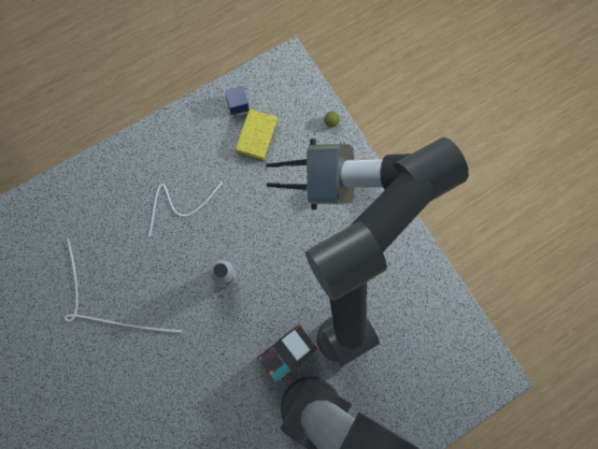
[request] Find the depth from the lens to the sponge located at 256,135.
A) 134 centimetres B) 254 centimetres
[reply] A
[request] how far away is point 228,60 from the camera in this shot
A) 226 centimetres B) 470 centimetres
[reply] A
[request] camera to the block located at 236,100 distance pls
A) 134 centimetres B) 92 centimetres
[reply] A
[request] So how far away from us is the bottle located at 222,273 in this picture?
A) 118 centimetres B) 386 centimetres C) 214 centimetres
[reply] A
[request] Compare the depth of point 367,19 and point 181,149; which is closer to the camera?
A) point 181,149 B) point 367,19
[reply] A
